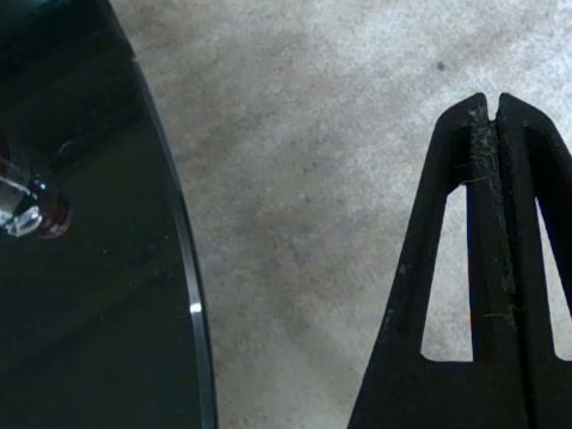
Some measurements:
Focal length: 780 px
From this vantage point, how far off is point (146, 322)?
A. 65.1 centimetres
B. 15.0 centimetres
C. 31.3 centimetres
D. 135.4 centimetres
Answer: C
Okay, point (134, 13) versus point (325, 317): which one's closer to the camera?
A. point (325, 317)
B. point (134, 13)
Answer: A
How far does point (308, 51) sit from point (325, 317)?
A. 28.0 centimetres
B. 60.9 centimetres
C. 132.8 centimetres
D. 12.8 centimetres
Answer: A
